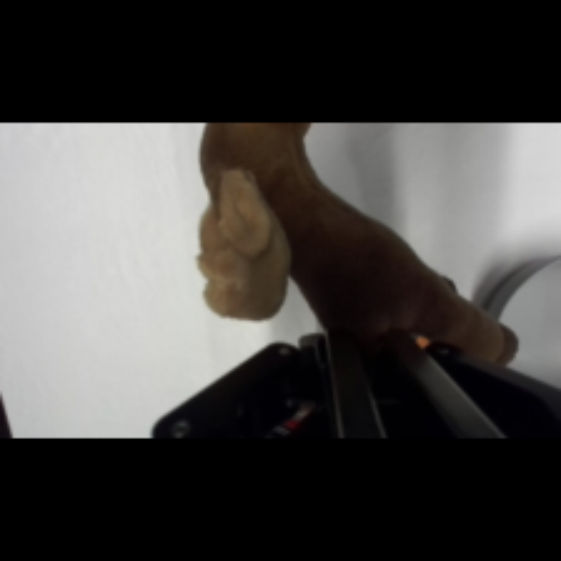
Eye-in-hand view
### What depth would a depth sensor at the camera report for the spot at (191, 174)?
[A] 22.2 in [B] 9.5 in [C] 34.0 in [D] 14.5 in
[D] 14.5 in

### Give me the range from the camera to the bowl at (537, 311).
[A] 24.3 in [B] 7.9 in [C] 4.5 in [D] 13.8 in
[D] 13.8 in

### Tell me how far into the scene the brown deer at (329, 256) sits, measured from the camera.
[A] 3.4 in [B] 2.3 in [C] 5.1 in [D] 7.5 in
[C] 5.1 in

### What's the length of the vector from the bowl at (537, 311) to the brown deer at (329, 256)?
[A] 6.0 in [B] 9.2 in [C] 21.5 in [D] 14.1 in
[D] 14.1 in

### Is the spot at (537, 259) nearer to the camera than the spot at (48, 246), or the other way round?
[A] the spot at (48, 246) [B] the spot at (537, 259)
[B] the spot at (537, 259)

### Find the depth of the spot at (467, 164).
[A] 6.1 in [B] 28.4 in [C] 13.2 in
[C] 13.2 in

